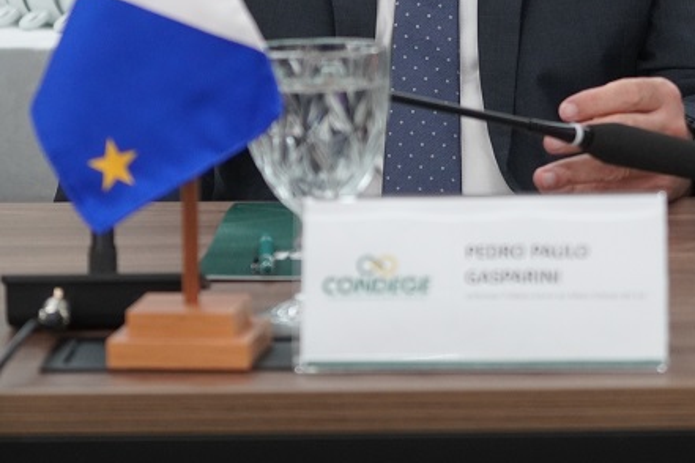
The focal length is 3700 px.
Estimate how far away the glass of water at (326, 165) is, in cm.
225.0
